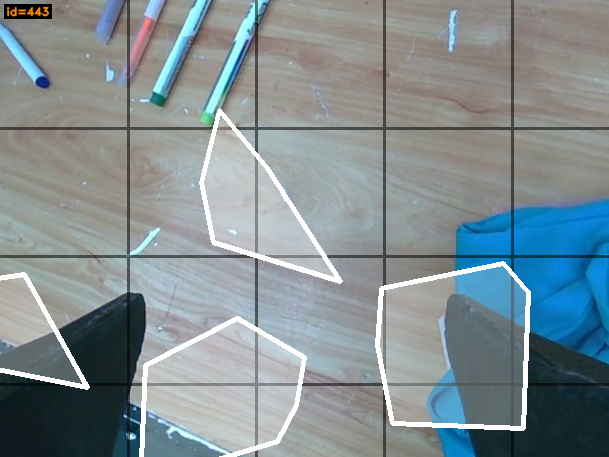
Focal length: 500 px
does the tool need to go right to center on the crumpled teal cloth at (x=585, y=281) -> Yep.
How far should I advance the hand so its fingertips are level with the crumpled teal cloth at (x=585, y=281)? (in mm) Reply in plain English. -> Projected onto the approach axis, the distance from the fingertips to the crumpled teal cloth at (x=585, y=281) comes to 59 mm.
